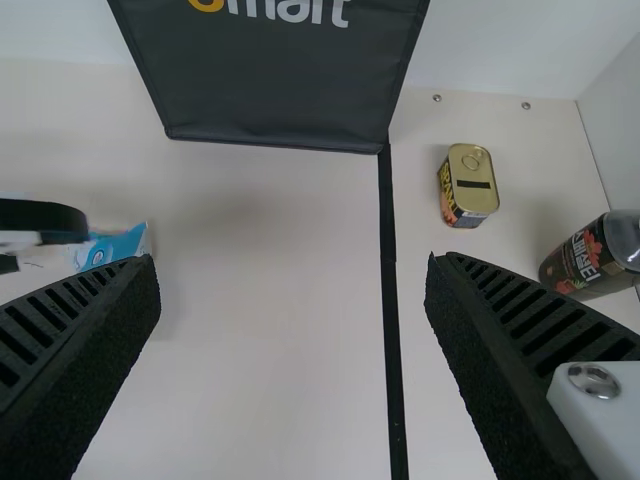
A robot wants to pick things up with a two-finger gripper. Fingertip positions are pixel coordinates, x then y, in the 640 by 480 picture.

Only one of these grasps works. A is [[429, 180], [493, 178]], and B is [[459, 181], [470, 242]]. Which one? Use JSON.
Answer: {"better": "A", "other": "finger_hits_object"}

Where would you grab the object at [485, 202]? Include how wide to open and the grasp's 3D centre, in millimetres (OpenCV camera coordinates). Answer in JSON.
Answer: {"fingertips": [[431, 200], [498, 221]], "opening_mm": 87, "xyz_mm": [181, -36, 493]}

